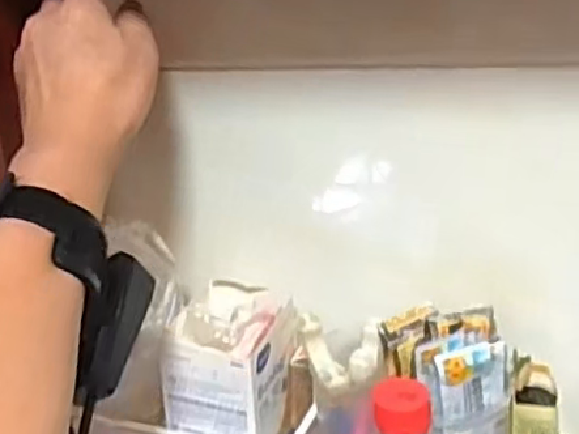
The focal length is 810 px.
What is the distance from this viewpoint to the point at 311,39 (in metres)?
0.519

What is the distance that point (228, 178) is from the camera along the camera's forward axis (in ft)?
1.787

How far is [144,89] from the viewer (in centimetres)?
43.0

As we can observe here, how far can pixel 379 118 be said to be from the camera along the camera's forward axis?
52.5 centimetres

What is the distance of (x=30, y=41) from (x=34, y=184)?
0.113 metres

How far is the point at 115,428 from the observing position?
507 millimetres

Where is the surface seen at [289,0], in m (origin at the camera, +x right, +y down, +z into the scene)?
(-0.001, -0.140, 0.512)

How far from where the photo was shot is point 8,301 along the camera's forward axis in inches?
12.13

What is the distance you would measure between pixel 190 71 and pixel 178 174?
71 millimetres

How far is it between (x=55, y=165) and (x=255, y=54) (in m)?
0.195

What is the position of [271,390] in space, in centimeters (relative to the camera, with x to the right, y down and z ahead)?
(-1.2, 10.1, 49.6)

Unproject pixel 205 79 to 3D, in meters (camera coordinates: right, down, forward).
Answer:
(-0.056, -0.092, 0.526)

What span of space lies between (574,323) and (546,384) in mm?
40

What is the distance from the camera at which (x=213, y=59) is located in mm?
522

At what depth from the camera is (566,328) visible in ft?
1.611

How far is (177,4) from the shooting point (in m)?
0.506

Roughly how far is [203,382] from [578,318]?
219mm
